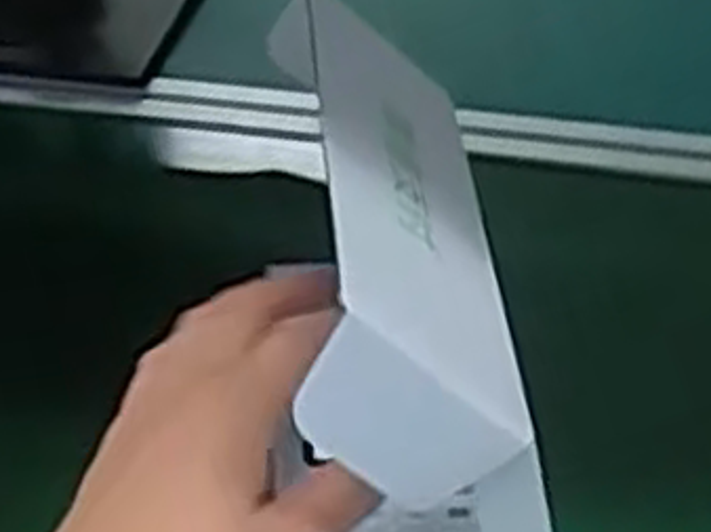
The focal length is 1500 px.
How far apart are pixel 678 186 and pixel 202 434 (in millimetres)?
410

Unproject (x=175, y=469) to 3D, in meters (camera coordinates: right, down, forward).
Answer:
(-0.053, 0.061, 0.441)

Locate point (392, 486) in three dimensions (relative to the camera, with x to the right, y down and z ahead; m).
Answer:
(0.010, 0.061, 0.417)

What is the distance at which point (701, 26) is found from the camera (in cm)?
109.6

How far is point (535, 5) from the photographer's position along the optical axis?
3.593 ft

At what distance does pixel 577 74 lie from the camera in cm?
115.4

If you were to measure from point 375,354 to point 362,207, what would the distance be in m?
0.056

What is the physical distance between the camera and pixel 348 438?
0.403m

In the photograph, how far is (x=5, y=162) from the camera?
84.6 cm

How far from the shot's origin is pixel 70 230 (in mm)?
812

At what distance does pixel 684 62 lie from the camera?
3.709 ft

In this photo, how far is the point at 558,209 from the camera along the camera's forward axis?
0.783 m

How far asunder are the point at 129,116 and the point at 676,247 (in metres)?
0.308

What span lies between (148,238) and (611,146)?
24.7 centimetres

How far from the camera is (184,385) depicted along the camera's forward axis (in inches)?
18.36

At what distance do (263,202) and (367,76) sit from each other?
11.20 inches

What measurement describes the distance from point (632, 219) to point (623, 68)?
1.262ft

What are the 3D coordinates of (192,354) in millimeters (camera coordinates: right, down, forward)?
(-52, 28, 476)
